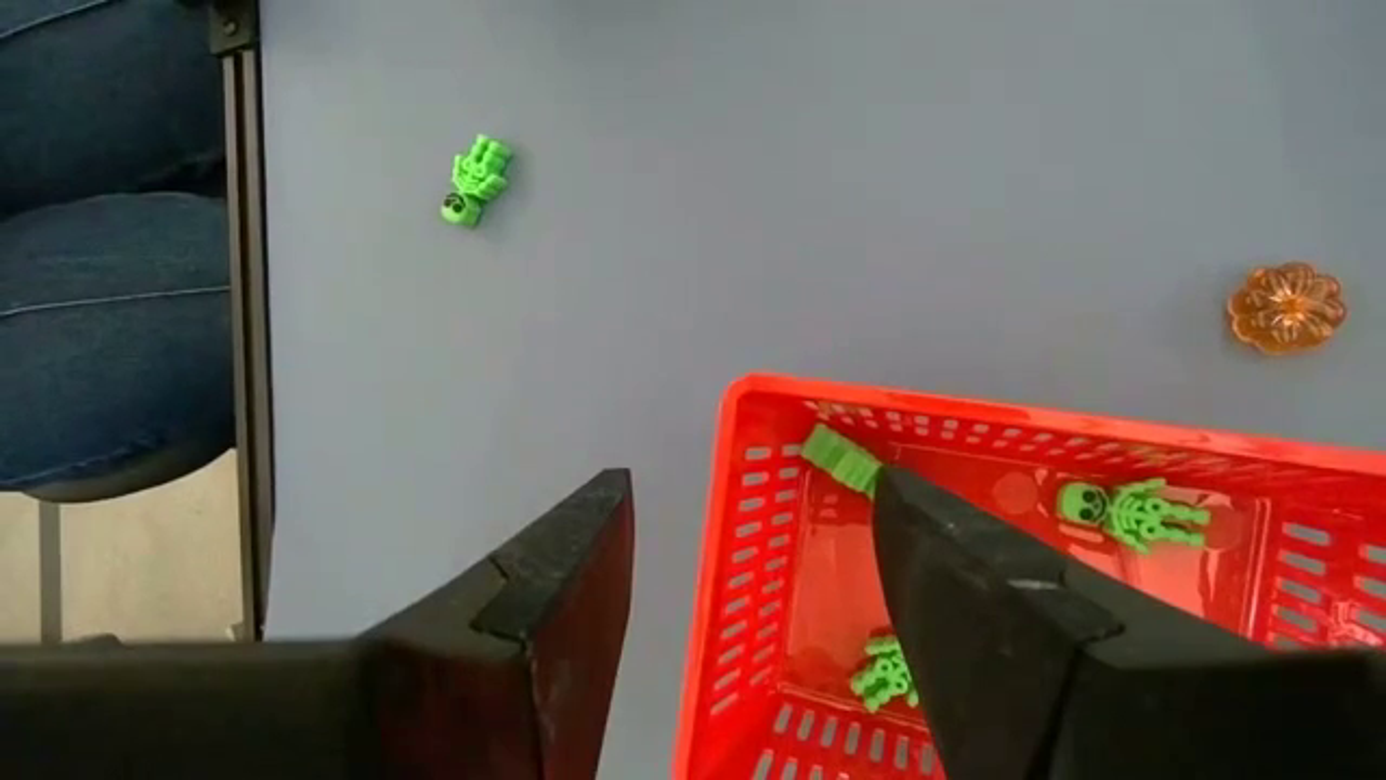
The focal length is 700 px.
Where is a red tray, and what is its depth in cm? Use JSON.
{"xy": [1014, 486], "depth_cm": 19.9}
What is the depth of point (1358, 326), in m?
0.175
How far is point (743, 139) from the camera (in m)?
0.232
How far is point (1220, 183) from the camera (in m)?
0.186
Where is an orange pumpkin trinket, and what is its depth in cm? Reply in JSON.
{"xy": [1283, 306], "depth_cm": 17.6}
